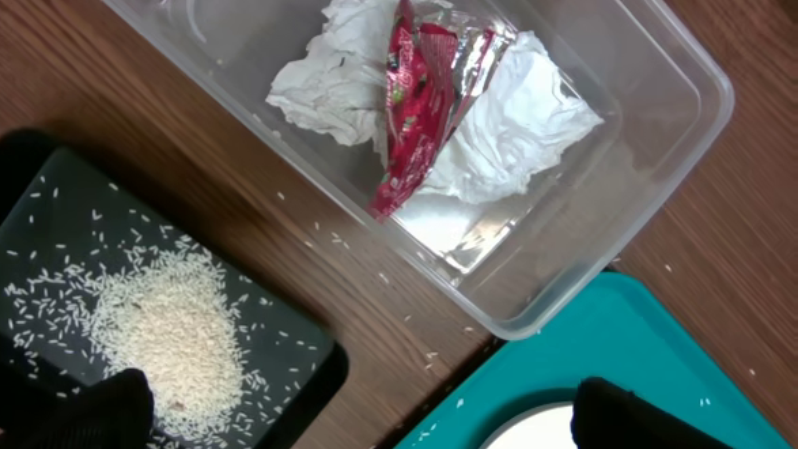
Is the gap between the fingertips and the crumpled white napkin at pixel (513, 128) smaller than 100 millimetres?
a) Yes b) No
b

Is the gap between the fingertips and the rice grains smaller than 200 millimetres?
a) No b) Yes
a

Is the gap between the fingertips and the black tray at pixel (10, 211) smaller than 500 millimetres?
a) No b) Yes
b

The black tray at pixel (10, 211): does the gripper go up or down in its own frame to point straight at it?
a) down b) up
a

